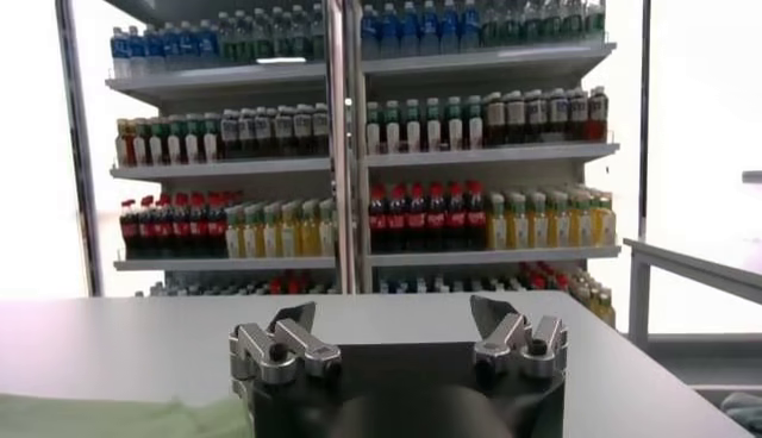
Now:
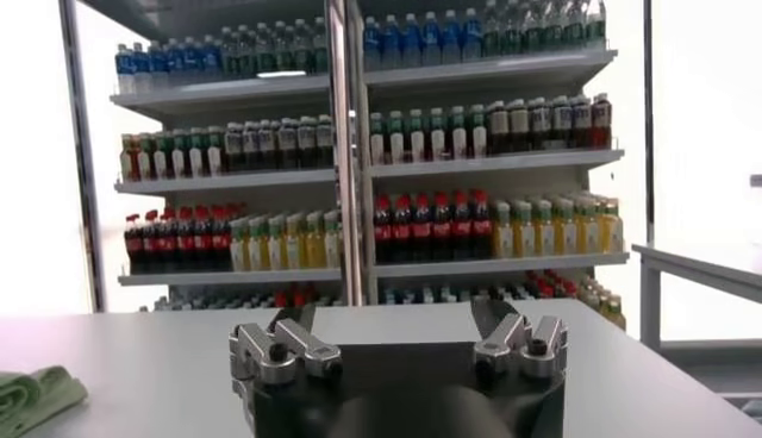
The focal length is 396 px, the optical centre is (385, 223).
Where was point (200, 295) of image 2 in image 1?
[196, 281]
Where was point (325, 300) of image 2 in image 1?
[320, 288]
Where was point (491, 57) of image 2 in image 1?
[489, 48]
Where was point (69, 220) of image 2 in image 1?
[65, 206]
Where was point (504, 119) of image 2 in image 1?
[500, 111]
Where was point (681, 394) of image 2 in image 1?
[653, 384]
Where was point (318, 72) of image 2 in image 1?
[315, 59]
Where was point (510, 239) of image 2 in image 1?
[503, 231]
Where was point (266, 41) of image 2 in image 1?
[263, 27]
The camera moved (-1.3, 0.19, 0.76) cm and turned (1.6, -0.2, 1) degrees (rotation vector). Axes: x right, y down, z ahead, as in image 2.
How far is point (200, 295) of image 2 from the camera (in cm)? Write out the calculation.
Same point in image 1: (196, 281)
Lens distortion: small
Corrected for the turn = (196, 281) rotated by (-1.6, 0.2, -1) degrees = (198, 296)
Shift in x = 198 - 200 = -2 px, too small to triangulate
Depth: about 165.9 cm
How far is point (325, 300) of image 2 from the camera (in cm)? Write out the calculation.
Same point in image 1: (320, 288)
Lens distortion: small
Corrected for the turn = (320, 288) rotated by (-1.6, 0.2, -1) degrees = (322, 300)
Shift in x = 322 - 325 = -3 px, too small to triangulate
Depth: about 154.3 cm
